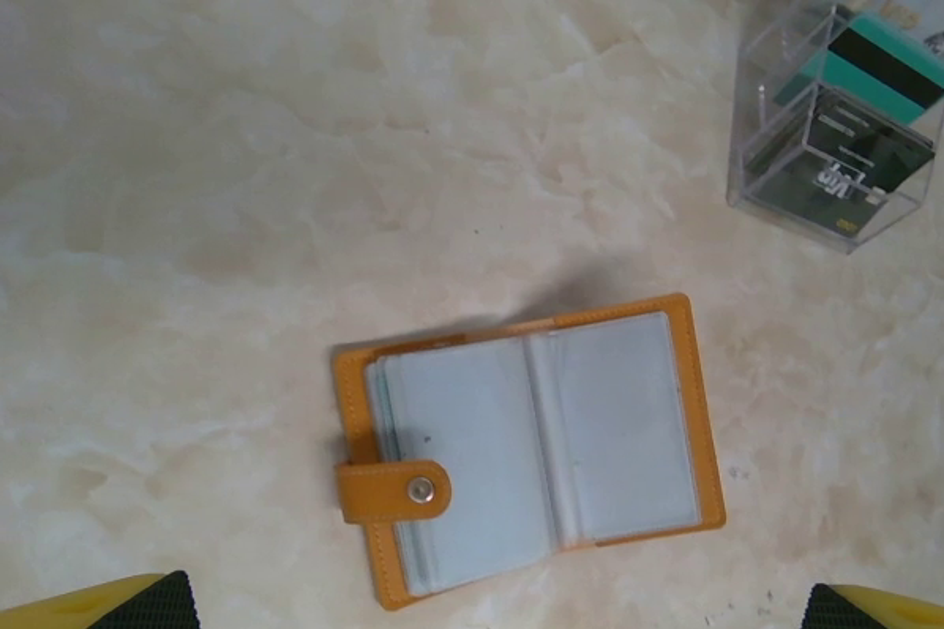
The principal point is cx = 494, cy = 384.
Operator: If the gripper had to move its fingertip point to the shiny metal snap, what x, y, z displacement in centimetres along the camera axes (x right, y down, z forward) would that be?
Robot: (-2.8, 0.4, 13.1)
